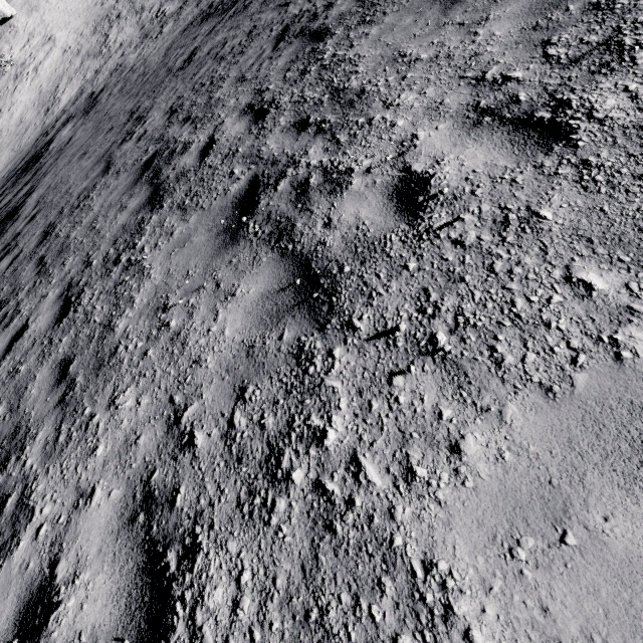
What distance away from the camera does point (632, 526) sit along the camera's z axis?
4.14 feet

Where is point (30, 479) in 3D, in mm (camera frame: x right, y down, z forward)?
(-2599, 1414, 2873)

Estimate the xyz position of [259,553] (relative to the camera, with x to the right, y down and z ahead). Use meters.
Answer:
(-0.34, 1.28, 1.78)

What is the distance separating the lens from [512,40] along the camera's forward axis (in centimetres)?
319

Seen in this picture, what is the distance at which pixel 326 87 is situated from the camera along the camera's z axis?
446cm

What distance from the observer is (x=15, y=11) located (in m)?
35.4

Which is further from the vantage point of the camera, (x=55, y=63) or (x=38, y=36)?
(x=38, y=36)

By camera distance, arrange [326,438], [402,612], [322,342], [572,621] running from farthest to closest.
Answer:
[322,342]
[326,438]
[402,612]
[572,621]

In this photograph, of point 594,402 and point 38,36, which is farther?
point 38,36

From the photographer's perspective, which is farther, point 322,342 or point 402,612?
point 322,342

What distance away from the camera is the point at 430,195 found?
2592 mm

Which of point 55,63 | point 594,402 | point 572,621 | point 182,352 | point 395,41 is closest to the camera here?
point 572,621

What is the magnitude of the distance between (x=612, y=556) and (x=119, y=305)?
4.54 metres

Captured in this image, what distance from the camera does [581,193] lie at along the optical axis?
207 cm

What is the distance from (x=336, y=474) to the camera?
1.82 metres

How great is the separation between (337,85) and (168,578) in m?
5.40

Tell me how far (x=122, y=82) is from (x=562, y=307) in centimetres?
2168

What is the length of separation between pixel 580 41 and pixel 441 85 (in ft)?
3.72

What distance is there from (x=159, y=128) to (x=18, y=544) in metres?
8.24

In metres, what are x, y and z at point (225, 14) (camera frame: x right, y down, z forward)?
(-3.59, -11.49, 12.04)

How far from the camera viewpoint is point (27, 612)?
2180 millimetres

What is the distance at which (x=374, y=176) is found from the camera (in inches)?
118

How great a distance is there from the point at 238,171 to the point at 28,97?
3677cm
